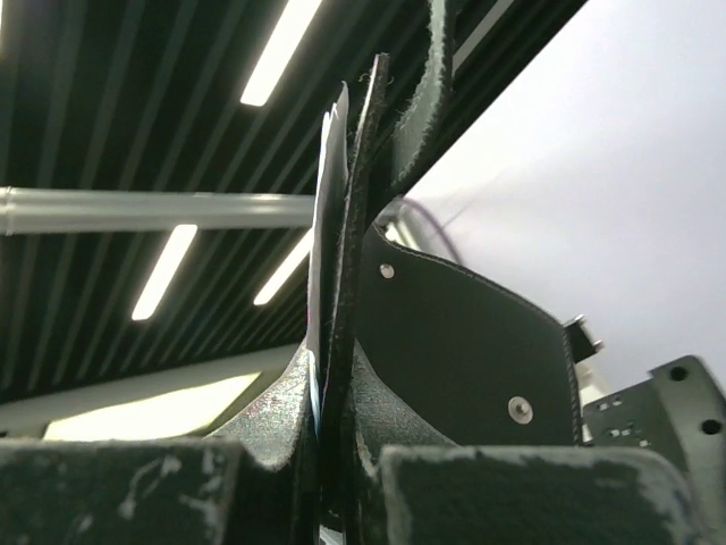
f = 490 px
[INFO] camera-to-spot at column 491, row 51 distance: 2.29 metres
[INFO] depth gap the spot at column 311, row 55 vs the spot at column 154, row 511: 1.87 metres
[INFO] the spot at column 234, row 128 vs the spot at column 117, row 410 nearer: the spot at column 234, row 128
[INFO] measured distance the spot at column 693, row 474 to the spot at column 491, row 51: 2.42 metres
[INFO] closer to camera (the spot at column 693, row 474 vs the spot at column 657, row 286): the spot at column 693, row 474
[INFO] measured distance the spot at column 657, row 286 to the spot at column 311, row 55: 1.68 metres
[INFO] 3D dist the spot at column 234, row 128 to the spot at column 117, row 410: 2.91 metres
